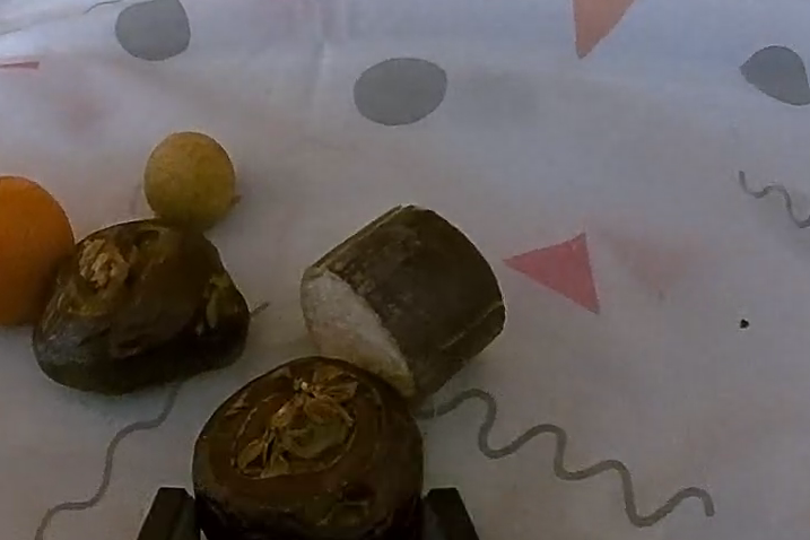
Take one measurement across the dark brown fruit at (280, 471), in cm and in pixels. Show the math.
Physical size ≈ 3.9 cm
Endpoints: (192, 471), (421, 471)
Size in pixels = 421 − 192 = 229 px
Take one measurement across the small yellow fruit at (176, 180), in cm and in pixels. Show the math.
Physical size ≈ 2.4 cm
Endpoints: (144, 180), (235, 180)
Size in pixels = 235 − 144 = 91 px
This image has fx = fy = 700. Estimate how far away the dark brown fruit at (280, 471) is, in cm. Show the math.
Distance = focal length × physical size / size in pixels = 700 × 3.9 / 229 = 11.9 cm
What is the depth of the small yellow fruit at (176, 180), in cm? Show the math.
Distance = focal length × physical size / size in pixels = 700 × 2.4 / 91 = 18.5 cm
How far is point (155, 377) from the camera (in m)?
0.14
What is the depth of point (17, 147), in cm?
22.0
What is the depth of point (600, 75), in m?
0.20
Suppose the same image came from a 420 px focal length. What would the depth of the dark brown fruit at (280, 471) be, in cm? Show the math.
Distance = focal length × physical size / size in pixels = 420 × 3.9 / 229 = 7.2 cm
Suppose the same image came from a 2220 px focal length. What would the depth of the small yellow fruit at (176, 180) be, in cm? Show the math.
Distance = focal length × physical size / size in pixels = 2220 × 2.4 / 91 = 58.5 cm
